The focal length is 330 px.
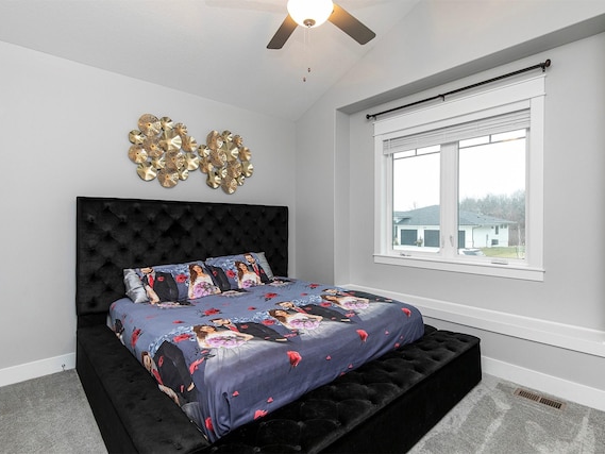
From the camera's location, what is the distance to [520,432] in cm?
198

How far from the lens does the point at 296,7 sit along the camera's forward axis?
1824 millimetres

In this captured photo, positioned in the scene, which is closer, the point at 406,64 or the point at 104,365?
the point at 104,365

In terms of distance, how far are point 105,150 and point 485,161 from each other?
11.0 feet

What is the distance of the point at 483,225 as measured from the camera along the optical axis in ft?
9.84

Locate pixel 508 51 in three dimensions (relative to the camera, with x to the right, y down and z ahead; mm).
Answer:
(1581, -1348, 2615)

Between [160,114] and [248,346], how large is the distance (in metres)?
2.51

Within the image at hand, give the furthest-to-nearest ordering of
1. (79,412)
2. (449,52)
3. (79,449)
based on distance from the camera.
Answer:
(449,52)
(79,412)
(79,449)

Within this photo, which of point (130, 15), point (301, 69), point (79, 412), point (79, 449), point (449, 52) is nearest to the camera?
point (79, 449)

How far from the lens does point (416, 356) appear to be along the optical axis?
215 cm

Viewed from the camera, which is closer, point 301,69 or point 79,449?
point 79,449

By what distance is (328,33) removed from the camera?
10.3 feet

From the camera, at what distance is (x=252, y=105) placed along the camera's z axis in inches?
150

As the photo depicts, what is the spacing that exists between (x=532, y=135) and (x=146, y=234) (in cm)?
331

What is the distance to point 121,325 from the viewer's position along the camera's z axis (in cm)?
236

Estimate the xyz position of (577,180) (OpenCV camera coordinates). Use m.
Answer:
(1.96, -0.33, 2.45)

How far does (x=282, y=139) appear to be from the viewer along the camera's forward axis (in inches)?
166

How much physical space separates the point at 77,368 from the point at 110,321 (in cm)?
43

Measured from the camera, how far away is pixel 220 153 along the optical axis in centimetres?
356

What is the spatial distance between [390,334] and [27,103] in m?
3.19

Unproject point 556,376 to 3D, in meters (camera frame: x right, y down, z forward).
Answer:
(1.81, 1.07, 2.45)

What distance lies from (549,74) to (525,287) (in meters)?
1.62

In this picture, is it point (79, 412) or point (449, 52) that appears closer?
point (79, 412)
